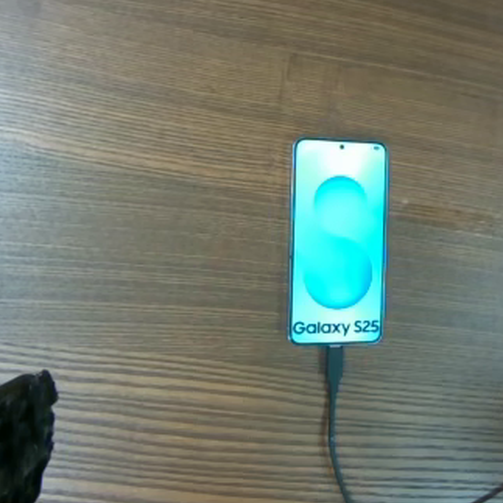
required lateral move for the phone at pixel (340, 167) ... right
the phone approach depth from the fingertips (millimeters) ... 268
